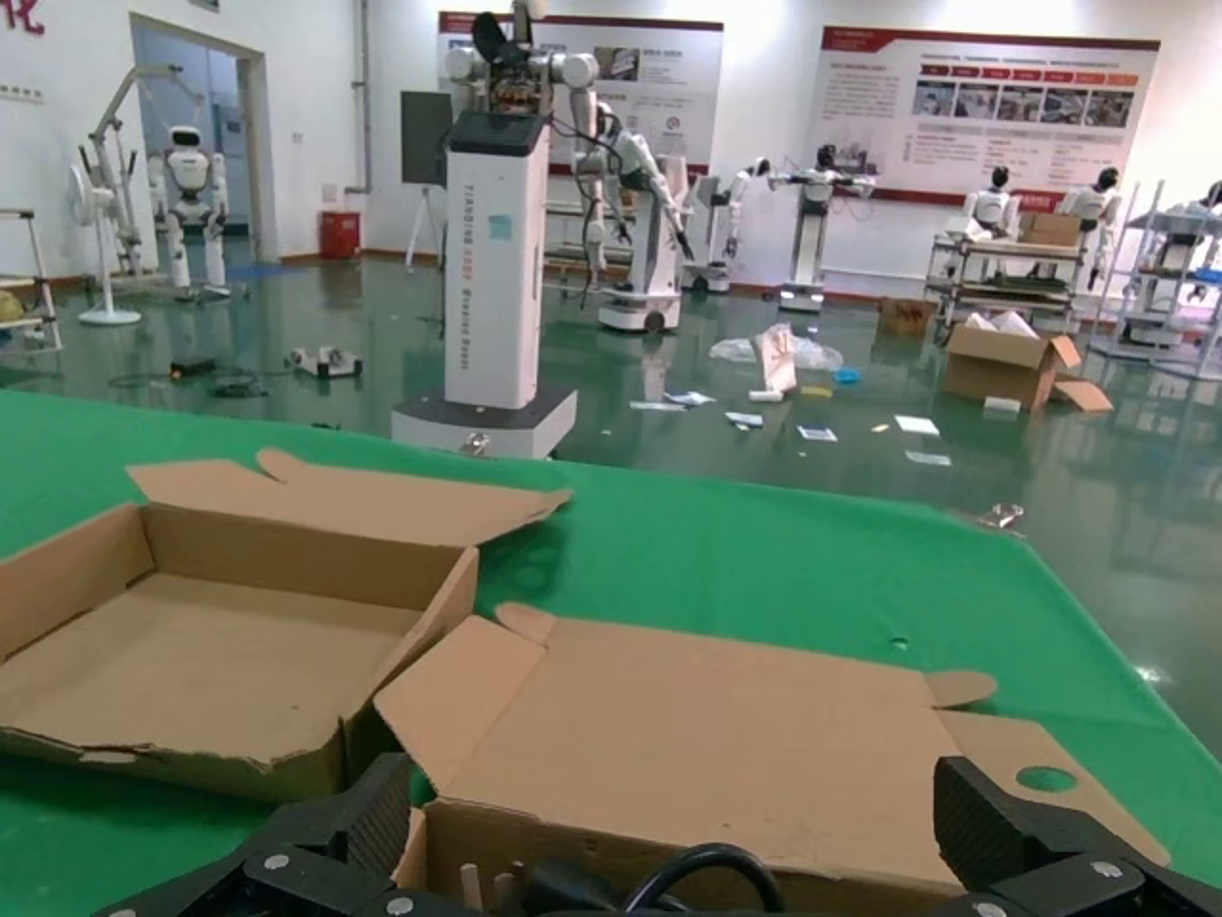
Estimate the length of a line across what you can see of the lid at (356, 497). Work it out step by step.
Physical span ≈ 30.5 cm
Edges: (135, 466), (531, 523)
Span in pixels = √((531 − 135)² + (523 − 466)²) = 400 px
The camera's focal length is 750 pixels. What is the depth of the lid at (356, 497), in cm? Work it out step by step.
Distance = focal length × physical span ÷ span in pixels = 750 × 30.5 ÷ 400 = 57.2 cm
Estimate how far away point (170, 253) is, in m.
5.44
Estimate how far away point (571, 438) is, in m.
3.22
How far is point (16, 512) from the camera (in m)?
0.60
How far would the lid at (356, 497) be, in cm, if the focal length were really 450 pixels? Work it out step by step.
Distance = focal length × physical span ÷ span in pixels = 450 × 30.5 ÷ 400 = 34.3 cm
